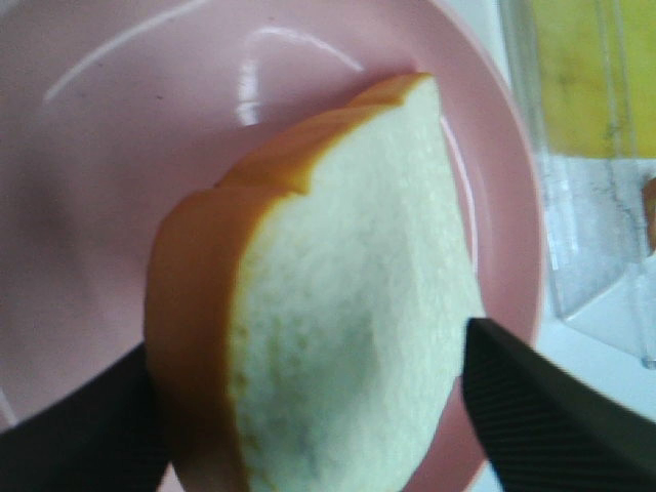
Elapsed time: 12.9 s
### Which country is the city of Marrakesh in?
Morocco

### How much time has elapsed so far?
So far, 12.9 seconds have elapsed.

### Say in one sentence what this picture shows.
A close-up view from above shows white bread with a brown crust on a pink plate, with dark gripper fingers at the lower edges.

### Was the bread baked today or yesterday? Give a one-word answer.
Unknown

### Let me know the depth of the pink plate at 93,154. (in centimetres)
about 13.6 cm

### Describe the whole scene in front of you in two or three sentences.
White bread with a golden-brown crust rests on a round pink plate, and your dark, blurry gripper fingers reach in from the lower left and lower right. To the right of the plate, on a pale surface, is something clear and plastic-looking with a yellow area at the top.

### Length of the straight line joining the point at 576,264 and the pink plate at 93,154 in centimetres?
about 21.7 cm

